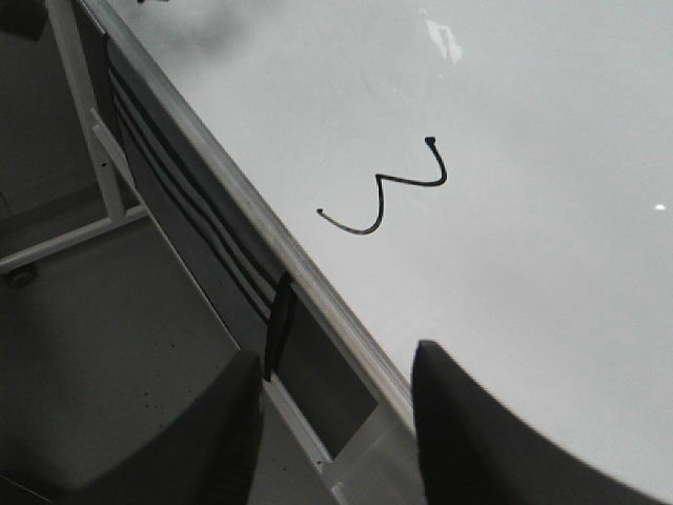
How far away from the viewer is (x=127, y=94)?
626 mm

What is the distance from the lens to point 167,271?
4.075 feet

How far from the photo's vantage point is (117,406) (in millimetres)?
1061

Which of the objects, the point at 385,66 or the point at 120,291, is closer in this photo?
the point at 385,66

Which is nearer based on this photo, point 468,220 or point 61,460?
point 468,220

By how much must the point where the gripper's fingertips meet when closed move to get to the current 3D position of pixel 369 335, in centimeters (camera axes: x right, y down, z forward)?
(1.8, 2.9, 21.7)

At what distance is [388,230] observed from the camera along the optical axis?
32.4 cm

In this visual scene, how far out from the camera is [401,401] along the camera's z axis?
0.32 m

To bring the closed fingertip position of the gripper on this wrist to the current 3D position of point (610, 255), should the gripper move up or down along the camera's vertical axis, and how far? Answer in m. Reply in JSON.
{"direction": "up", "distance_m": 0.025}

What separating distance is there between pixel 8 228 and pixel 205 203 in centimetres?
85.4

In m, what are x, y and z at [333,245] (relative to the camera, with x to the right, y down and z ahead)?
(-0.005, 0.003, 0.347)

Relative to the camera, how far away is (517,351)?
0.28 meters

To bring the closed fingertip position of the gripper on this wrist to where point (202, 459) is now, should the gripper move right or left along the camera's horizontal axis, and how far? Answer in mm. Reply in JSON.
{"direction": "left", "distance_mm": 20}

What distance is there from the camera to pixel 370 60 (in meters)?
0.33

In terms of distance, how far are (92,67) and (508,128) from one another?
75.0cm

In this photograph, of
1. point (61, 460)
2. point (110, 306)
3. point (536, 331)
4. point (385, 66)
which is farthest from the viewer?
point (110, 306)

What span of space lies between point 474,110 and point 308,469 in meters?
0.95

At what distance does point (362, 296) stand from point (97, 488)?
275 millimetres

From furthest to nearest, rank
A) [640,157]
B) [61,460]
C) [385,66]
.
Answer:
[61,460] > [385,66] > [640,157]

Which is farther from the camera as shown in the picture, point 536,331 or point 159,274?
point 159,274

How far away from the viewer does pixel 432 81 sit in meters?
0.30

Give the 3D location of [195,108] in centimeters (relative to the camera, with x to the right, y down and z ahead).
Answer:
(-11.7, -10.6, 41.5)

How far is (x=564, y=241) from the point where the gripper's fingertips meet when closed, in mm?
187

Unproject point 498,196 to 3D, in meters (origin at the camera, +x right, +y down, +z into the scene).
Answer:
(0.087, -0.025, 0.283)

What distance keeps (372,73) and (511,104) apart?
9.2cm

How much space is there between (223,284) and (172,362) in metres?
0.58

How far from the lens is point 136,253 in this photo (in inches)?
49.39
